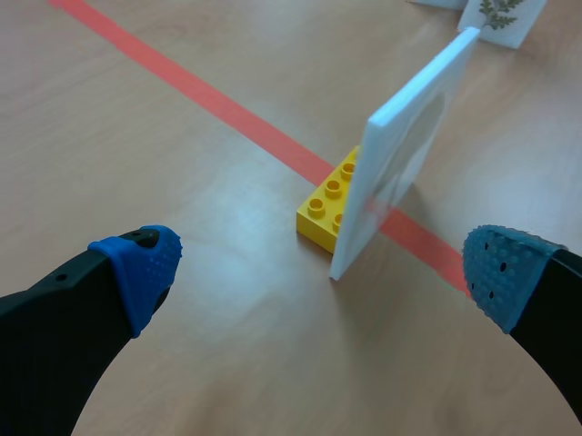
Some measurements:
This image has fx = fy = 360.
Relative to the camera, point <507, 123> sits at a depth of 24 cm.
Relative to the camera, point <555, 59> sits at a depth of 29 cm.
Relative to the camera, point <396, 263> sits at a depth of 19 cm.
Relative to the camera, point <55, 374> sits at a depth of 7 cm.
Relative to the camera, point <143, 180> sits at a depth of 21 cm.
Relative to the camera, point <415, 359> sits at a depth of 16 cm.
